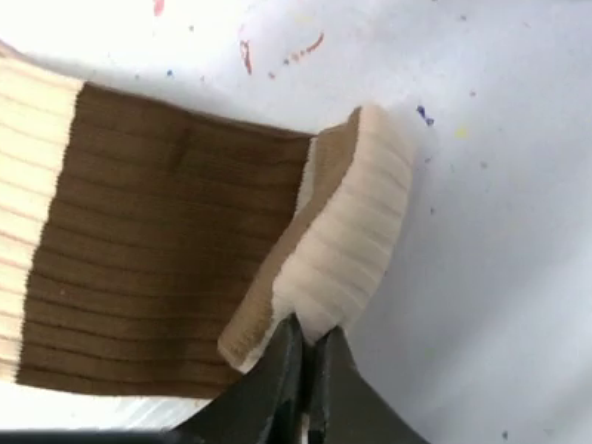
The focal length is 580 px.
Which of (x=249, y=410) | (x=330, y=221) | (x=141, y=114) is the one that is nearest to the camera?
(x=249, y=410)

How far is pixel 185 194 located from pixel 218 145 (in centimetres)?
1.5

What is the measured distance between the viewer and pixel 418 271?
164 mm

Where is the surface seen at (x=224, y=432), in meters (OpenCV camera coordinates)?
(-0.010, 0.029, 0.078)

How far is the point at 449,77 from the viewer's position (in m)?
0.17

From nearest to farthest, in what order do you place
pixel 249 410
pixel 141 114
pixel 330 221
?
pixel 249 410
pixel 330 221
pixel 141 114

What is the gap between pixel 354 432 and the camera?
3.06 inches

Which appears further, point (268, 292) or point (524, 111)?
point (524, 111)

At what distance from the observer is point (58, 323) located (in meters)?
0.15

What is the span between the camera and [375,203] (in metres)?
0.14

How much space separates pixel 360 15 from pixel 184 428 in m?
0.12

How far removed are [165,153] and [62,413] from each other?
0.08m

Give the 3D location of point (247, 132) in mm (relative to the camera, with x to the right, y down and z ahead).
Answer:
(-13, -24, 159)

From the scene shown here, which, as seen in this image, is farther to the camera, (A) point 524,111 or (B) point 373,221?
(A) point 524,111

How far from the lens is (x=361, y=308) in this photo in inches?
5.44

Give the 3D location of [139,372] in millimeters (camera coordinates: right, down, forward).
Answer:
(-40, 39, 151)

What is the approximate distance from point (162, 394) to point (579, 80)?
14.6 centimetres

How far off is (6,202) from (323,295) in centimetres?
8.7

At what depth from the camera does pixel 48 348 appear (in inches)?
5.92

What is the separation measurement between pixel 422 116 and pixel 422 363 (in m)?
0.07

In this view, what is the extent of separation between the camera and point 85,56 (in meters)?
0.16

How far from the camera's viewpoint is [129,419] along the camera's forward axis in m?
0.16

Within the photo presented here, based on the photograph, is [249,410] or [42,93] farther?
[42,93]
